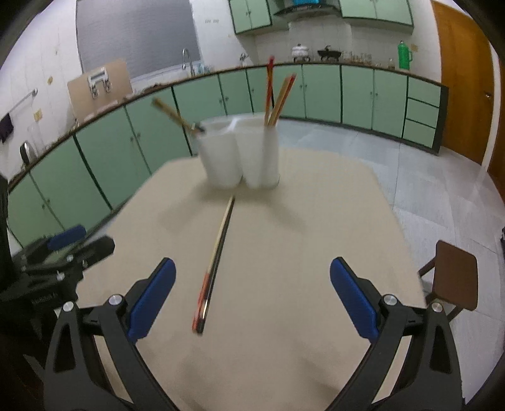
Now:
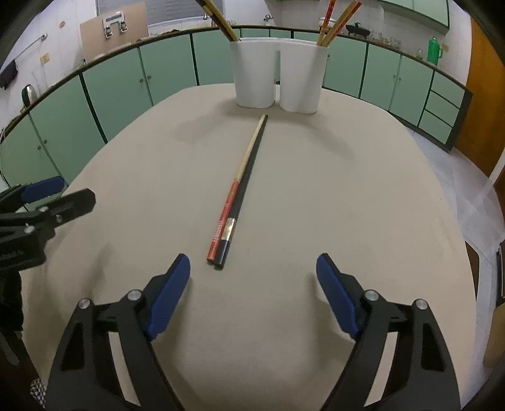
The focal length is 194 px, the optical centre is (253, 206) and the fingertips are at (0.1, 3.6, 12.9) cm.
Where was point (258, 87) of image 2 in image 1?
[224, 171]
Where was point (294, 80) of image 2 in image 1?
[252, 161]
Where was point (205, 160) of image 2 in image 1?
[186, 253]
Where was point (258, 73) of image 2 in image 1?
[221, 161]
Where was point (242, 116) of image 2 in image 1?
[214, 200]
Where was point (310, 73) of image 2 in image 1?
[264, 154]
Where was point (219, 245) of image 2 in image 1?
[198, 319]
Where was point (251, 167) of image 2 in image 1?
[219, 257]
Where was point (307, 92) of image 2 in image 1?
[265, 168]
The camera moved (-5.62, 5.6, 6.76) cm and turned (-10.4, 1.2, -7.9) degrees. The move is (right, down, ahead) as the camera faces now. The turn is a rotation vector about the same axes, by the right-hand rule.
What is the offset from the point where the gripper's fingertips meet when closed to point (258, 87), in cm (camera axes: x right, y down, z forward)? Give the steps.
In image 1: (224, 171)
Lens distortion: too large to triangulate
Depth ≈ 26.9 cm
Right of the camera ≈ 0.8 cm
Down from the camera ≈ -19.2 cm
From the fingertips = (right, down, depth) - fingertips = (0.8, -19.2, 26.9) - (0.1, 3.6, 12.9) = (0.7, -22.8, 14.0) cm
Would closing now pinch that exact spot? no
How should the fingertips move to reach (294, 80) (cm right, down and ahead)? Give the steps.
In image 1: (252, 161)
Lens distortion: too large to triangulate
Depth ≈ 24.3 cm
Right of the camera ≈ 6.3 cm
Down from the camera ≈ -19.1 cm
From the fingertips = (right, down, depth) - fingertips = (6.3, -19.1, 24.3) - (0.1, 3.6, 12.9) = (6.2, -22.7, 11.4) cm
Would closing now pinch that exact spot? no
